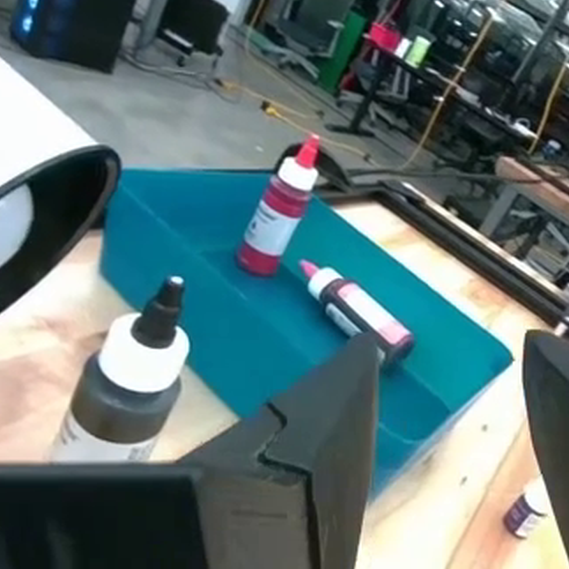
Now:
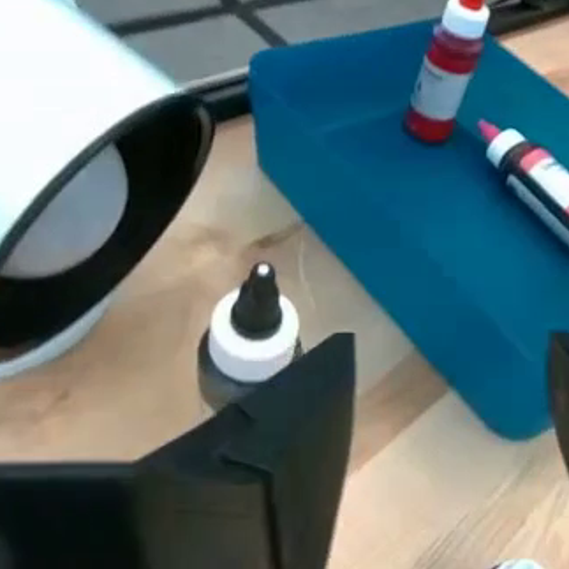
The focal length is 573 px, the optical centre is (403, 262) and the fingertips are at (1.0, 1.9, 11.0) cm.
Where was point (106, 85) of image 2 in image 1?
[39, 132]
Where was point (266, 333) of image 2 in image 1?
[166, 342]
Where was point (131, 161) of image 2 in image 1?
[38, 203]
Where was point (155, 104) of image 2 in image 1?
[80, 150]
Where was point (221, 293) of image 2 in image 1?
[56, 375]
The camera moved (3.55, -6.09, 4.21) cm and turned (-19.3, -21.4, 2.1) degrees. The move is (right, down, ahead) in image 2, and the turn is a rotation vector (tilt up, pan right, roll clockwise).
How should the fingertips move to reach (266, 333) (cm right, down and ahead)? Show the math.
Same point in image 1: (166, 342)
Lens distortion: small
With the camera's turn undone = (166, 342) rotated by (19.3, 21.4, -2.1) degrees = (392, 150)
Disparity in y = 150 - 333 = -183 px
Pixels from centre = 150 - 262 = -112 px
Depth = (focal length * move down - pixels from centre * move ahead) / disparity = (573 * (-6.09) - (-112) * 4.21) / (-183) = (-3489.57 - (-471.52)) / (-183) = -3018.05 / (-183) = 16.5 cm
Right of the camera = (x - centre x) * depth / focal length = (266 - 403) * 16.5 / 573 = -3.9 cm
Down from the camera = (y - centre y) * depth / focal length = (333 - 262) * 16.5 / 573 = 2.0 cm
Offset = (right, down, depth) - fingertips = (-3.9, 2.0, 16.5) - (1.0, 1.9, 11.0) = (-4.9, 0.1, 5.5) cm
Between the fingers? no
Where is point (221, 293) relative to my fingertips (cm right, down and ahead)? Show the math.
Same point in image 1: (56, 375)
Lens distortion: small
With the camera's turn undone = (56, 375) rotated by (19.3, 21.4, -2.1) degrees = (308, 183)
Disparity in y = 183 - 293 = -110 px
Pixels from centre = 183 - 262 = -79 px
Depth = (focal length * move down - pixels from centre * move ahead) / disparity = (573 * (-6.09) - (-79) * 4.21) / (-110) = (-3489.57 - (-332.59)) / (-110) = -3156.98 / (-110) = 28.7 cm
Right of the camera = (x - centre x) * depth / focal length = (221 - 403) * 28.7 / 573 = -9.1 cm
Down from the camera = (y - centre y) * depth / focal length = (293 - 262) * 28.7 / 573 = 1.6 cm
Offset = (right, down, depth) - fingertips = (-9.1, 1.6, 28.7) - (1.0, 1.9, 11.0) = (-10.1, -0.3, 17.7) cm
Between the fingers? no
